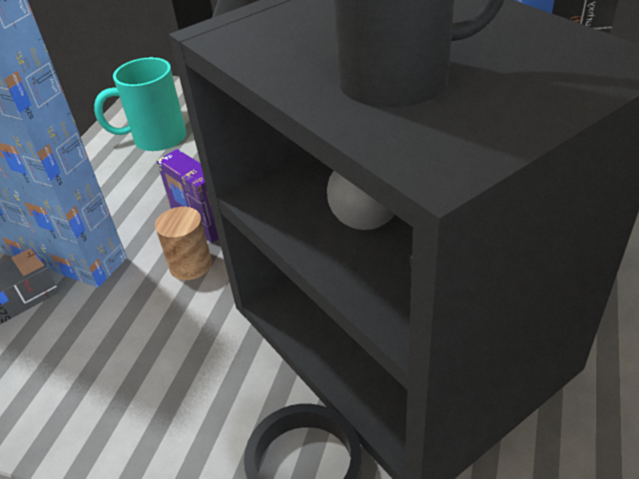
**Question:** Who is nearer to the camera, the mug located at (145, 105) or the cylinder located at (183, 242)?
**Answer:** cylinder

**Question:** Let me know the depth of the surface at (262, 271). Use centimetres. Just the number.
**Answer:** 62.5

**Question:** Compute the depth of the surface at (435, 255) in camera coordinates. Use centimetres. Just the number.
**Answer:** 30.8

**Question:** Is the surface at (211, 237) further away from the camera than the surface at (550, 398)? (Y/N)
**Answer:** Y

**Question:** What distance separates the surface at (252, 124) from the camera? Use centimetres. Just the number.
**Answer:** 52.3

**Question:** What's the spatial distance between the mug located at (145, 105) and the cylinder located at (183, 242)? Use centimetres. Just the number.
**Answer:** 26.0

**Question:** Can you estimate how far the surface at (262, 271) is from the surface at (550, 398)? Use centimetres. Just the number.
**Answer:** 28.3

